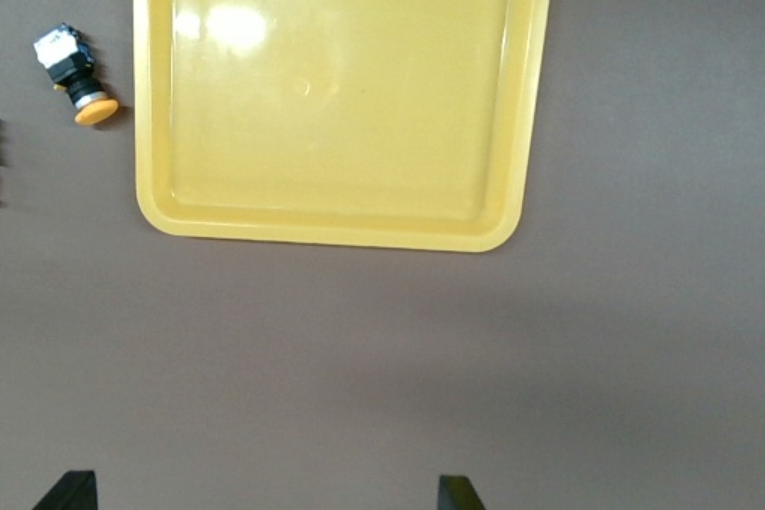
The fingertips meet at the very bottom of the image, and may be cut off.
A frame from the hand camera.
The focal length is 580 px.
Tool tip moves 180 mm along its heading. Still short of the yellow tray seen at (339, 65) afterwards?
yes
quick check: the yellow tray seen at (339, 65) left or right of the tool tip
right
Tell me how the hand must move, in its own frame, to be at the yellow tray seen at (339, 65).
right by 39 mm; up by 201 mm; forward by 359 mm
